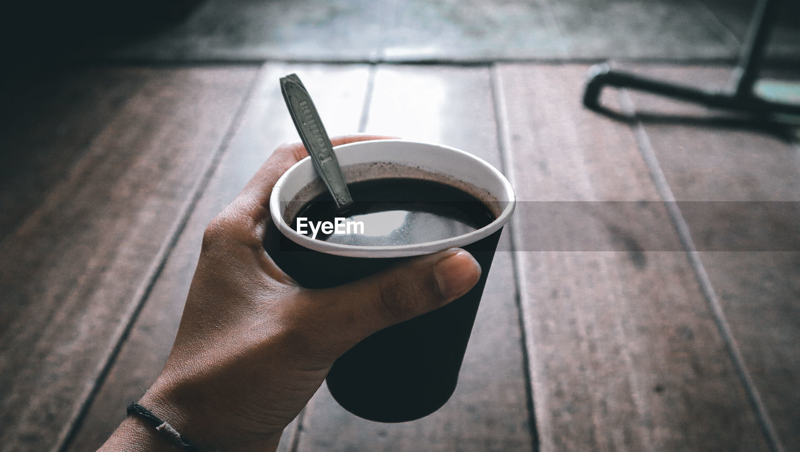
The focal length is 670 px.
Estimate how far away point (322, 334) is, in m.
0.210
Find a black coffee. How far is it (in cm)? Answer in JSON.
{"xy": [394, 214], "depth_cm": 24.1}
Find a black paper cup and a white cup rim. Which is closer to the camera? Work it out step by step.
Black paper cup: pixel (417, 342), depth: about 22.5 cm
White cup rim: pixel (392, 249), depth: about 19.0 cm
Compare the depths: 19.0 < 22.5
Closer: white cup rim
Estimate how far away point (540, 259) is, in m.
0.359
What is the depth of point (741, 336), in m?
0.320
